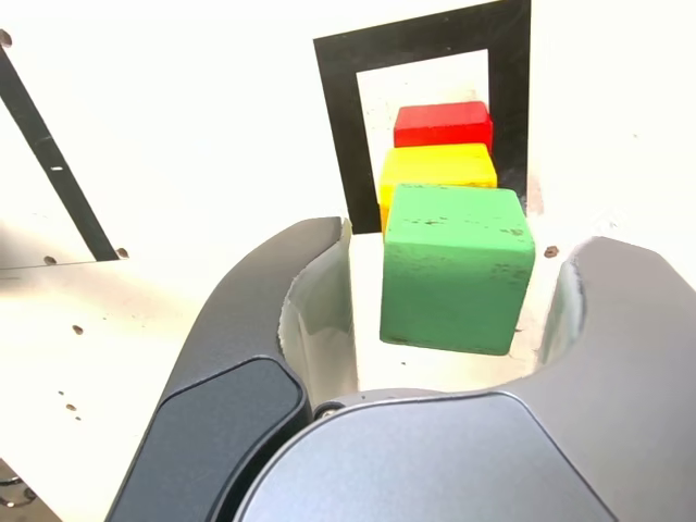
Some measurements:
Comparing the surface at (591, 410) and the surface at (580, 41), the smaller distance from the camera belongs to the surface at (591, 410).
Comparing the surface at (176, 240) and the surface at (682, 212), the smaller distance from the camera belongs to the surface at (682, 212).
Comparing the surface at (457, 116) and the surface at (99, 288), the smaller distance from the camera belongs to the surface at (457, 116).
The distance of the surface at (457, 116) from the surface at (99, 288) is about 278 mm.
Relative to the camera, the surface at (588, 45) sits at a depth of 177 mm.
